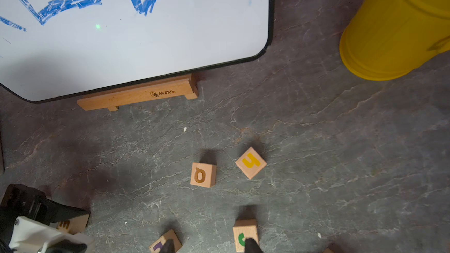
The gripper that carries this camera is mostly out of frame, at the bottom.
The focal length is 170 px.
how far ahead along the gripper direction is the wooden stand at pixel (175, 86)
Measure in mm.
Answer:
183 millimetres.
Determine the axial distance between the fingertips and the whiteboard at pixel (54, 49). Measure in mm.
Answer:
192 millimetres.
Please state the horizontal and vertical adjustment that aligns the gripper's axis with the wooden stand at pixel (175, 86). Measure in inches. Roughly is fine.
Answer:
Left: 2 inches; up: 2 inches.
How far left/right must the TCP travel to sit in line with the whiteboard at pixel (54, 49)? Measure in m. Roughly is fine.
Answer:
Left: 0.20 metres.
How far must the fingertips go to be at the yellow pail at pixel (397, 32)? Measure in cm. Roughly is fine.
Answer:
24 centimetres.
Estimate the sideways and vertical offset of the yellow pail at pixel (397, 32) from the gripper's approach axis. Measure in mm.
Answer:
Right: 173 millimetres; up: 108 millimetres.
